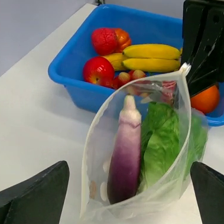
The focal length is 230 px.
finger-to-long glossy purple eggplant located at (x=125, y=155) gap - 0.15 m
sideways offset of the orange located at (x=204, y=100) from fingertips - Right 0.16 m
